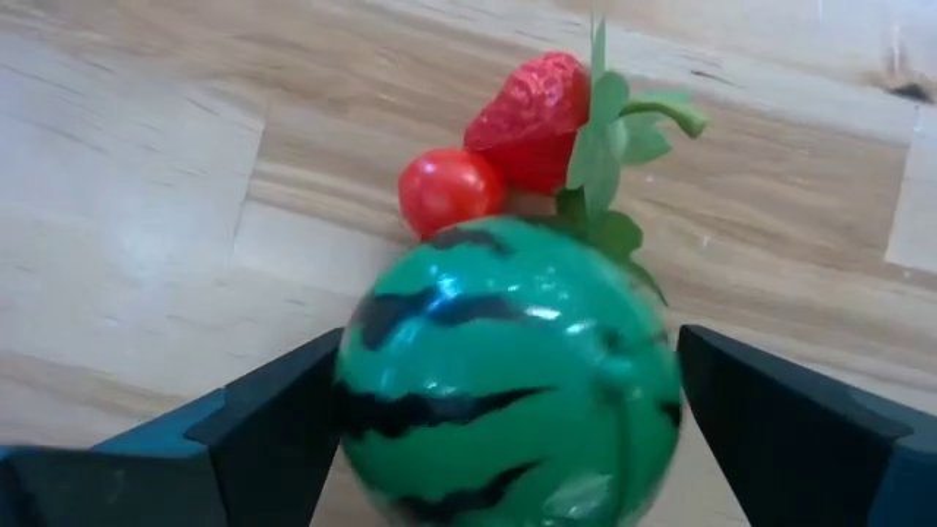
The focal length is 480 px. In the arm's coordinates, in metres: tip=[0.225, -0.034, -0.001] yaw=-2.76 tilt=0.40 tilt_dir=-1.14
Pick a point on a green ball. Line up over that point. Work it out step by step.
Green ball: pixel (508, 371)
Going straight down, the gripper lands at: (522, 346)
Gap right in the image ~ -0.005 m
Gap up in the image ~ 0.002 m
Image right, in the arm's axes = (cos(yaw), sin(yaw)) = (cos(-2.76), sin(-2.76)) = (-0.928, -0.372)
Image up, in the arm's axes = (-sin(yaw), cos(yaw)) = (0.372, -0.928)
Move = gap right * image right + gap up * image up = -0.005 * (-0.928, -0.372) + 0.002 * (0.372, -0.928) = (0.005, 0.000) m
Goal = tip + move = (0.225, -0.034) + (0.005, 0.000) = (0.230, -0.034) m
Length of the move = sqrt(0.005**2 + 0.000**2) = 0.005 m
Already lined up (within 0.02 m)? 0.005 < 0.02, so yes
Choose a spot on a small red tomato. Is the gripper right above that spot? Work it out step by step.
Small red tomato: pixel (450, 185)
Going straight down, the gripper lands at: (522, 346)
Gap right in the image ~ -0.016 m
Gap up in the image ~ 0.037 m
Image right, in the arm's axes = (cos(yaw), sin(yaw)) = (cos(-2.76), sin(-2.76)) = (-0.928, -0.372)
Image up, in the arm's axes = (-sin(yaw), cos(yaw)) = (0.372, -0.928)
Move = gap right * image right + gap up * image up = -0.016 * (-0.928, -0.372) + 0.037 * (0.372, -0.928) = (0.029, -0.028) m
Goal = tip + move = (0.225, -0.034) + (0.029, -0.028) = (0.254, -0.062) m
Length of the move = sqrt(0.029**2 + (-0.028)**2) = 0.040 m
Lined up (within 0.02 m)? 0.040 >= 0.02, so no
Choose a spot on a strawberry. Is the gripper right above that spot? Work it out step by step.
Strawberry: pixel (521, 131)
Going straight down, the gripper lands at: (522, 346)
Gap right in the image ~ 0.000 m
Gap up in the image ~ 0.048 m
Image right, in the arm's axes = (cos(yaw), sin(yaw)) = (cos(-2.76), sin(-2.76)) = (-0.928, -0.372)
Image up, in the arm's axes = (-sin(yaw), cos(yaw)) = (0.372, -0.928)
Move = gap right * image right + gap up * image up = 0.000 * (-0.928, -0.372) + 0.048 * (0.372, -0.928) = (0.018, -0.045) m
Goal = tip + move = (0.225, -0.034) + (0.018, -0.045) = (0.243, -0.079) m
Length of the move = sqrt(0.018**2 + (-0.045)**2) = 0.048 m
Lined up (within 0.02 m)? 0.048 >= 0.02, so no
